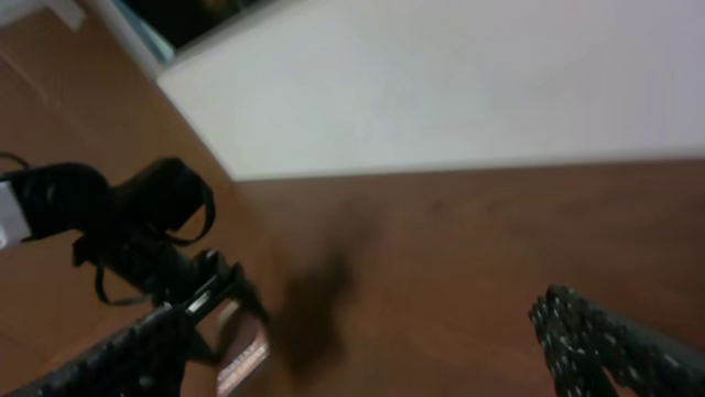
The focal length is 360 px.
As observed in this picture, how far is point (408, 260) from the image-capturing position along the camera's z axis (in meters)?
0.555

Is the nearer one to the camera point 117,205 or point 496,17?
point 117,205

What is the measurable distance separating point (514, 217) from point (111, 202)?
1.653ft

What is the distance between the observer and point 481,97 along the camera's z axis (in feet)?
1.789

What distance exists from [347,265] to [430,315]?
7.27 inches

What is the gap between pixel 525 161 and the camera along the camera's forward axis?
0.585 metres

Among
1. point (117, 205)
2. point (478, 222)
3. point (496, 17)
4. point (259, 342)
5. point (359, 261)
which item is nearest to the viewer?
point (117, 205)

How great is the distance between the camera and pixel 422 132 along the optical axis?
643 millimetres

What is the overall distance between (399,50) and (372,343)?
0.433 m

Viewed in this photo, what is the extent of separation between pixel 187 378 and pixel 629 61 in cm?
76.2

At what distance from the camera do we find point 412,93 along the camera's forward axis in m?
0.596

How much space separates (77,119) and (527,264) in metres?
0.936

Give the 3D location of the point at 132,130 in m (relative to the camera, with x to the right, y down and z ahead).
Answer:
(-0.532, -0.162, 0.872)

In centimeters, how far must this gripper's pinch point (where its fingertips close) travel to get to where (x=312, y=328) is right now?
47.2

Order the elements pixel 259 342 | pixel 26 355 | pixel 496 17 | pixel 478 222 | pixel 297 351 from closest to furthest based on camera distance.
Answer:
1. pixel 259 342
2. pixel 496 17
3. pixel 297 351
4. pixel 478 222
5. pixel 26 355

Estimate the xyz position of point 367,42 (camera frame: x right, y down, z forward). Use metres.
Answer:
(0.029, -0.249, 0.575)

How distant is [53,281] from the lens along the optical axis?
77.8 centimetres

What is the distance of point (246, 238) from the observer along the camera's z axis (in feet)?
2.725

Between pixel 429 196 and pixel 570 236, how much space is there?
24.3 centimetres

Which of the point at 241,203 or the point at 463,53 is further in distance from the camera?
the point at 241,203

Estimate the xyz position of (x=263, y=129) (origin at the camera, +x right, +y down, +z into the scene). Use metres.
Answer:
(-0.204, -0.160, 0.854)

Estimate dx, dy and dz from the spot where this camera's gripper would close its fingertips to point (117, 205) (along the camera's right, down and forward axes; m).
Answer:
(-0.215, -0.027, 0.234)

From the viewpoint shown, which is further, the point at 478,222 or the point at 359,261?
the point at 359,261

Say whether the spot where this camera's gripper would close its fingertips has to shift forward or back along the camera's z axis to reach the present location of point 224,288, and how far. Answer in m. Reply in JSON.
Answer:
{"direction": "forward", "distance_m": 0.291}

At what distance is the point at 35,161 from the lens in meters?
0.741

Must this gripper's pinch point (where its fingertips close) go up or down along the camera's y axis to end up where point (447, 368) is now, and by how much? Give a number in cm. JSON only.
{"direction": "down", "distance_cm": 15.9}

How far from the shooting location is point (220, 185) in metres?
1.047
